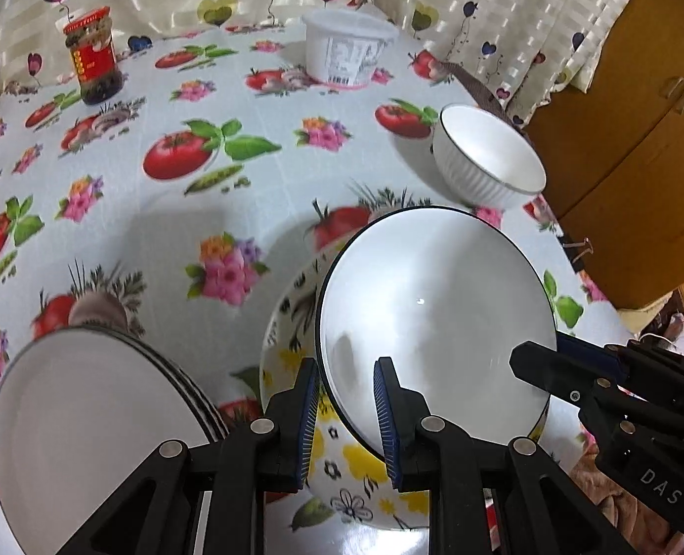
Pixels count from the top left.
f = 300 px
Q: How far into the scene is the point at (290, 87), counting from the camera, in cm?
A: ~31.0 centimeters
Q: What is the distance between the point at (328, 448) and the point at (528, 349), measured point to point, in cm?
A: ~11.3 centimeters
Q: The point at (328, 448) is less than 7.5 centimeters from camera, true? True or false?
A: False
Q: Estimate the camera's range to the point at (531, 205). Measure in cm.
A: ~30.7 centimeters
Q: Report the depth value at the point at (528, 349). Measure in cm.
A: ~11.9 centimeters
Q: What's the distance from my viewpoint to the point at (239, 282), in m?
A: ~0.197 meters
